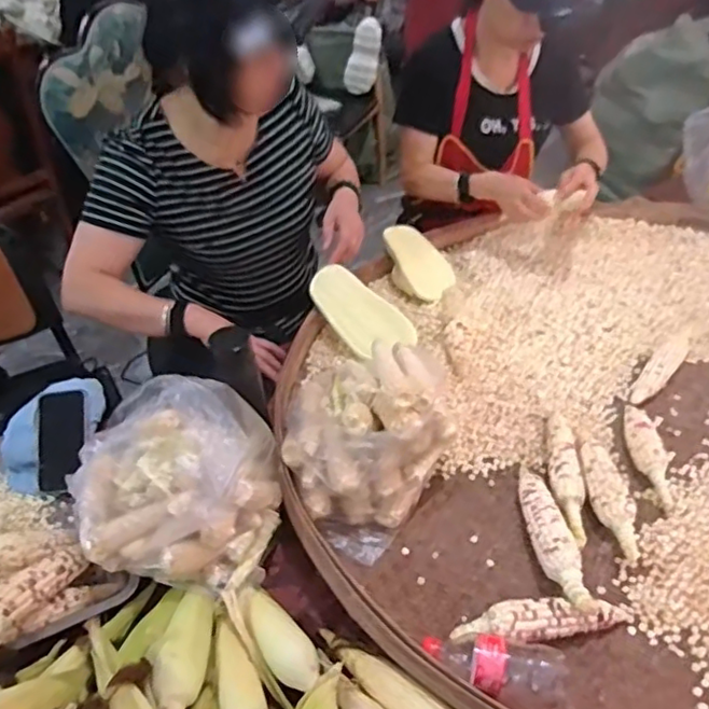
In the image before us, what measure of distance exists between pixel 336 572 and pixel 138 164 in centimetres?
75.9

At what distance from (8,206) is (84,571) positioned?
1.967 meters

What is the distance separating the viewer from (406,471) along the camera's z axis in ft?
2.905

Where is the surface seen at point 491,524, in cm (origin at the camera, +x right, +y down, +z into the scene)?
(19.8, 24.5, 90.6)

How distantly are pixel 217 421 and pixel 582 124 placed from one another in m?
1.079

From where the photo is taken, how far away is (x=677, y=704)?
0.709 metres

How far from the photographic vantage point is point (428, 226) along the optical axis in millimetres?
1545

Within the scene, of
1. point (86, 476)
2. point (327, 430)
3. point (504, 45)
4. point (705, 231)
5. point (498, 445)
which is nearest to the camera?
point (86, 476)

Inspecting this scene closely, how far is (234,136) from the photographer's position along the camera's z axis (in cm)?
112.2

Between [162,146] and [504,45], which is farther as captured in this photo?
[504,45]

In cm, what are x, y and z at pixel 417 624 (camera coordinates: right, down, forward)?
(8.1, 34.7, 79.6)

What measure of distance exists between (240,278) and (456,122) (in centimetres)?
56.2

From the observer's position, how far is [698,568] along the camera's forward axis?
82.5 cm

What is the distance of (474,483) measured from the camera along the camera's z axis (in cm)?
96.0

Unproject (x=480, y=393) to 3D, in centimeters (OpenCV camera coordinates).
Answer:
(21.0, 6.8, 107.5)

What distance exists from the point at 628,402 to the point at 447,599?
0.473m

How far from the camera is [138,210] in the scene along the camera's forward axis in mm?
1127

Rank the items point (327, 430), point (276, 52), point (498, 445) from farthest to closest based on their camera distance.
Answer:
point (276, 52) > point (498, 445) > point (327, 430)

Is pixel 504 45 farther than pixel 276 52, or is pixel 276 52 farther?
pixel 504 45

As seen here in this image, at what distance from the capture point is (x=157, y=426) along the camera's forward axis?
86.6 cm

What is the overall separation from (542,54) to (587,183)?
30.1 cm

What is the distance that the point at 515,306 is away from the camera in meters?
1.241

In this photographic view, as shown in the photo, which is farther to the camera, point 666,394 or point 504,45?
point 504,45
